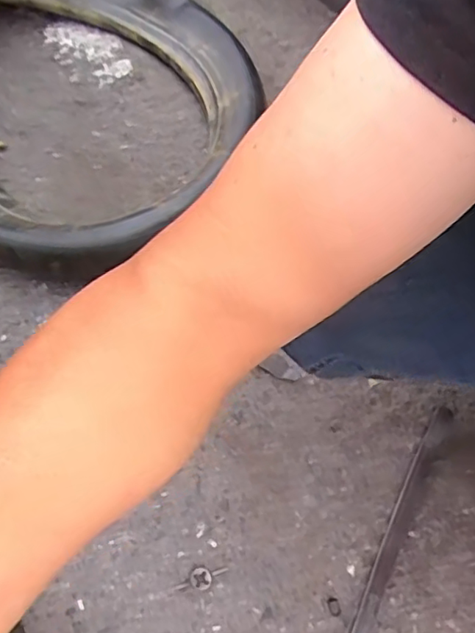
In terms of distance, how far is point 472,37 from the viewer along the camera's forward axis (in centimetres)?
19.6

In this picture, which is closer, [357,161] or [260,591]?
[357,161]

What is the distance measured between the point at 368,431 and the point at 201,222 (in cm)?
41.4

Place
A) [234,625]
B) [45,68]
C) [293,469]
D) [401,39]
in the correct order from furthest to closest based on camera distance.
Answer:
[45,68] > [293,469] > [234,625] > [401,39]

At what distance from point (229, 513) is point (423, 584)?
0.200 m

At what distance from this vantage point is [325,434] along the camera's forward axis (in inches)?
23.68

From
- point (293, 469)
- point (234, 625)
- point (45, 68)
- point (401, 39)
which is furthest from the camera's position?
point (45, 68)

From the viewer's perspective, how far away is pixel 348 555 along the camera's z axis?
0.563 meters

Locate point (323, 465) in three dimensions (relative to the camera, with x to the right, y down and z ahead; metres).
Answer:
(0.088, 0.153, 0.590)

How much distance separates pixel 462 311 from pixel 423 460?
0.319 m

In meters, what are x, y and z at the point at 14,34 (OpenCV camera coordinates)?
(-0.275, -0.346, 0.731)

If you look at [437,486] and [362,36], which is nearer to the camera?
[362,36]

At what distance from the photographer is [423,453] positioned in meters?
0.591

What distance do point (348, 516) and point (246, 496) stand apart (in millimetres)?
103

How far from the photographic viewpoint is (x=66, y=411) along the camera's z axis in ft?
0.704

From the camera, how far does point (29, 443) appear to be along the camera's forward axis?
0.204 metres

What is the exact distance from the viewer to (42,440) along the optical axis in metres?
0.206

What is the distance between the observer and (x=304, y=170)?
22.8cm

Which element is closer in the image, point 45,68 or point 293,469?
point 293,469

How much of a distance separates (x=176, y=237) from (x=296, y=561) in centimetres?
41.8

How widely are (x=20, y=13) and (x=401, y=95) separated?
2.201ft

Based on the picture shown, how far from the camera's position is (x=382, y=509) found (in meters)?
0.579

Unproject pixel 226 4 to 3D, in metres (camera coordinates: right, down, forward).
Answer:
(-0.015, -0.405, 0.787)
